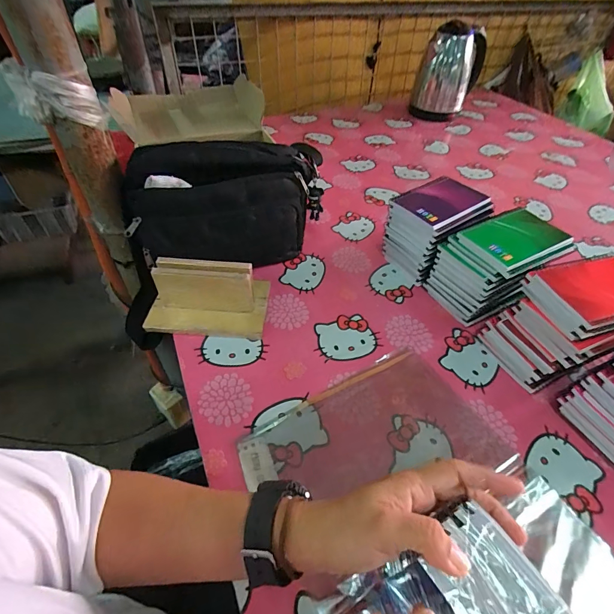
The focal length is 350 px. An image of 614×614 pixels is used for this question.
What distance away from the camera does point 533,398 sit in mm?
433

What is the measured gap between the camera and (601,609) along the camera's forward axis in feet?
0.95

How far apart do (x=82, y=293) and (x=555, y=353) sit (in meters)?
1.74

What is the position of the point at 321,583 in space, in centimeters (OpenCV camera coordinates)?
(1.3, 24.2, 30.8)

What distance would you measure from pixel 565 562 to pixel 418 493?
20.7 cm

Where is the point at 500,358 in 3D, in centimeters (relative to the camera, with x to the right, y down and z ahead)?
(25.6, 6.8, 46.6)

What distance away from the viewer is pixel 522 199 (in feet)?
2.44

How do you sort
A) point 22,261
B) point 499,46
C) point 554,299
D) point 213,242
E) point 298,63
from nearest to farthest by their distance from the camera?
point 554,299 < point 213,242 < point 298,63 < point 499,46 < point 22,261

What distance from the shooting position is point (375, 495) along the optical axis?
9.00 inches

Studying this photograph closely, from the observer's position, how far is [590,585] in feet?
0.99

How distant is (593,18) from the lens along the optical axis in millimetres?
1287

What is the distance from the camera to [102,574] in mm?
263

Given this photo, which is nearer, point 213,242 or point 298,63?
point 213,242

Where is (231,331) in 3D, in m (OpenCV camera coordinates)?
(-0.103, 0.033, 0.482)

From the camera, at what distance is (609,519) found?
0.34 meters

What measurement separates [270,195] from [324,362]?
0.24m

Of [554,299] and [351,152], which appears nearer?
[554,299]

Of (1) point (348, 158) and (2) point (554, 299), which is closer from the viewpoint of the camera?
(2) point (554, 299)

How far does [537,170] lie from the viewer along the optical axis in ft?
2.77

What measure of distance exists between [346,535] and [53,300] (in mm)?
1777

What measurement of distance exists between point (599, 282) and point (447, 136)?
0.76 m

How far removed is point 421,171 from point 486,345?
504 millimetres

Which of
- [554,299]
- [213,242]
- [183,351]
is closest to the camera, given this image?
[554,299]
